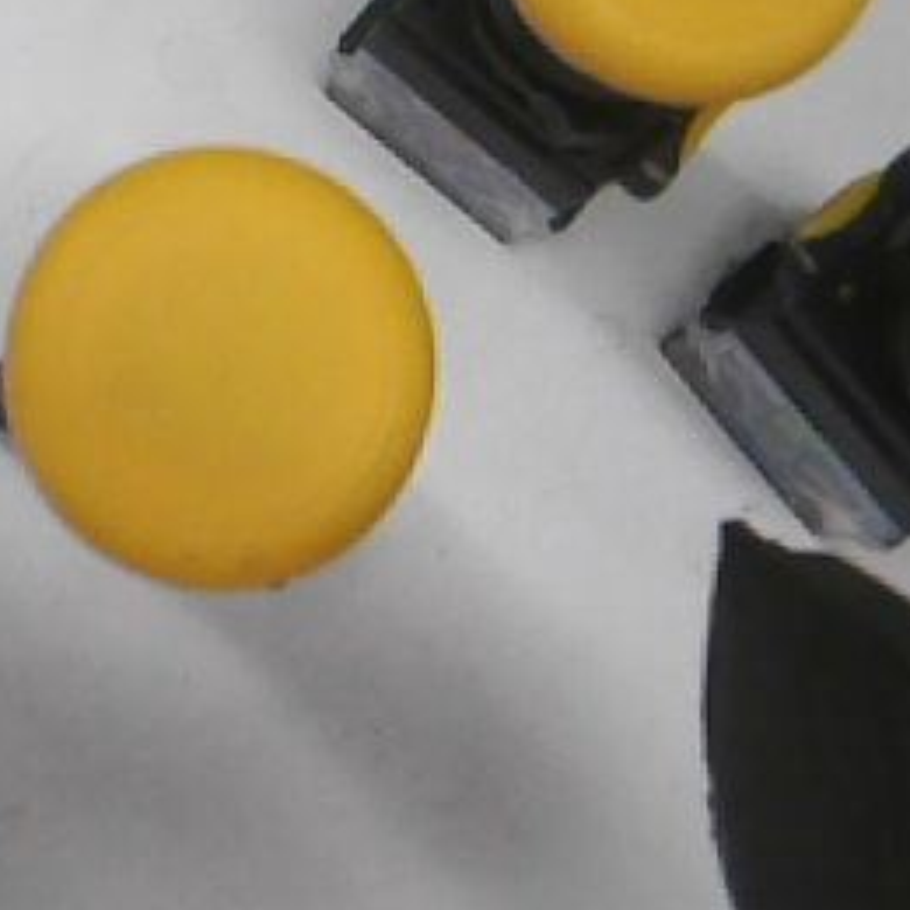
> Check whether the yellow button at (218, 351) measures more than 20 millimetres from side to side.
yep
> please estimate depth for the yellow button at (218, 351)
148 millimetres
